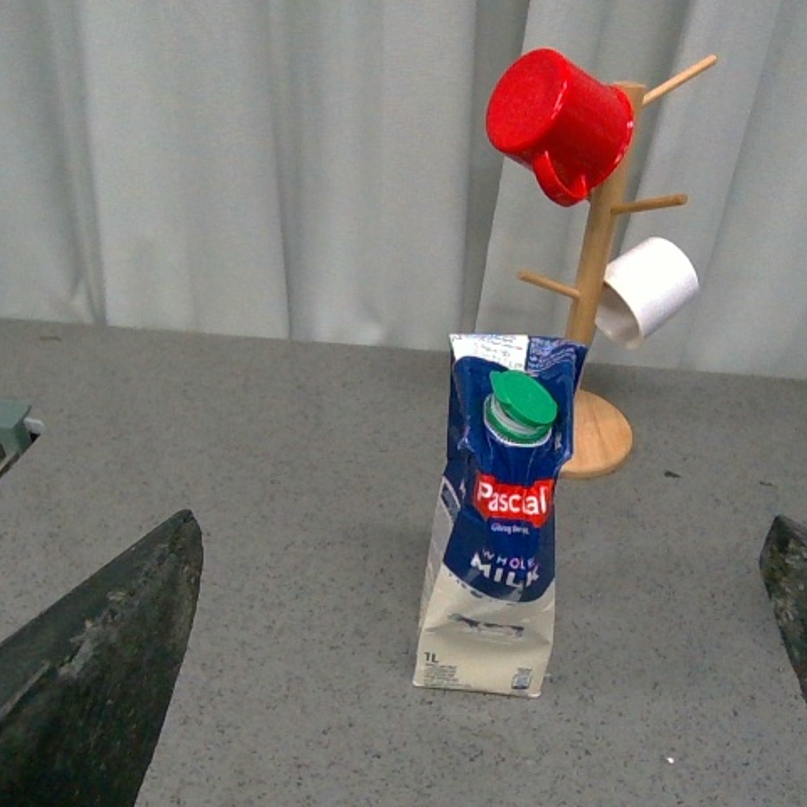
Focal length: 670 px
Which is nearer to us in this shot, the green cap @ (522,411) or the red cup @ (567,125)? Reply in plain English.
In the depth comparison of the green cap @ (522,411) and the red cup @ (567,125), the closer one is the green cap.

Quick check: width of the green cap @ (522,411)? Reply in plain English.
To grasp the green cap @ (522,411), the gripper must open about 0.031 m.

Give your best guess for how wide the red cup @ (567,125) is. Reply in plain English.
Width-wise, the red cup @ (567,125) comes in at 0.092 m.

